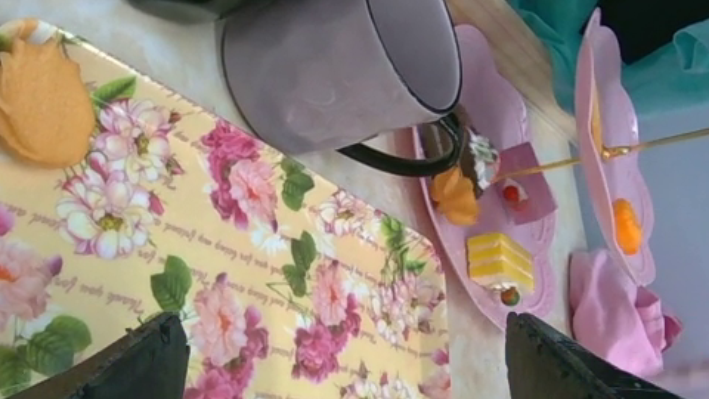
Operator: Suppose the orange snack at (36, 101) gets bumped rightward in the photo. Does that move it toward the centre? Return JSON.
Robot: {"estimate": "yes"}
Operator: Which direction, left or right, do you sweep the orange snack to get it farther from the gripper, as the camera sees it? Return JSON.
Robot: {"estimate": "left"}
